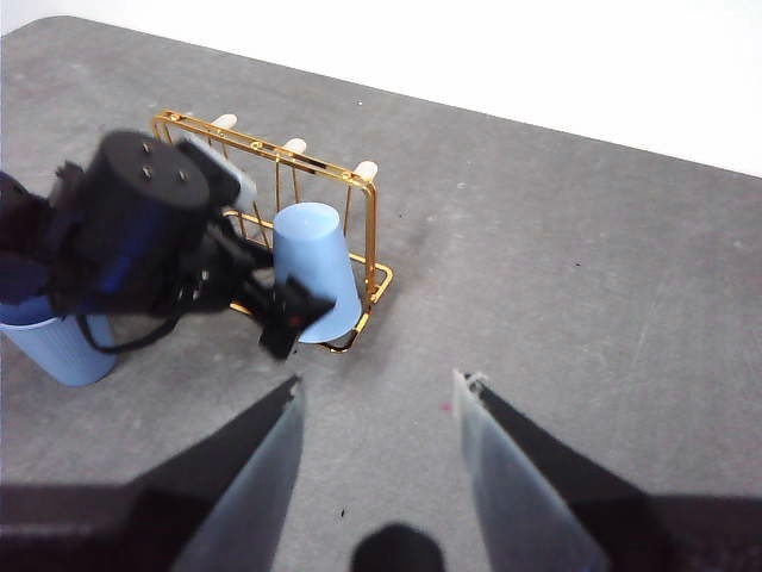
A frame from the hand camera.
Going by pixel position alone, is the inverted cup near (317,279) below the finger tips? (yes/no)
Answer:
No.
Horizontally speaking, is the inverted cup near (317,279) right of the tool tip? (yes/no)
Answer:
No.
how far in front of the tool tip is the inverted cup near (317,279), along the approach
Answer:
12.1 in.
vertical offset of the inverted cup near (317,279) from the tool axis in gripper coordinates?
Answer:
Down by 3.4 in.
